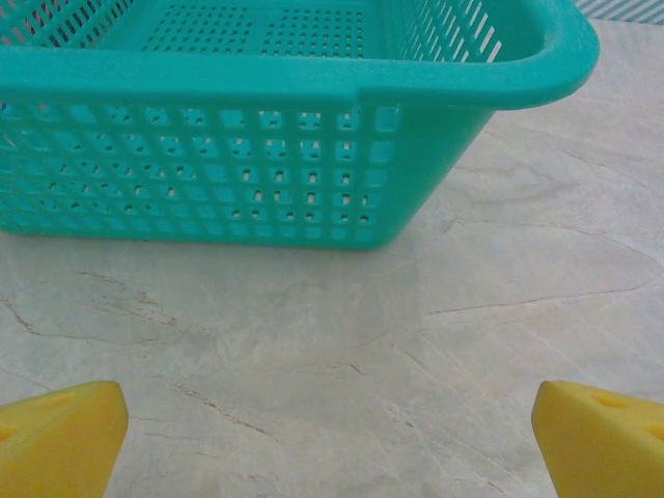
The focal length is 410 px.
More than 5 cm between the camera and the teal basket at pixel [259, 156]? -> yes
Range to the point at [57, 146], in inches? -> 4.9
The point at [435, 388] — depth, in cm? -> 15.2
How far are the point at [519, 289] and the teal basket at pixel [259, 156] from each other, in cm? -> 12.8
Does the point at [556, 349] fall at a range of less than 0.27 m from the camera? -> yes
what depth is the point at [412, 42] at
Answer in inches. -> 9.2
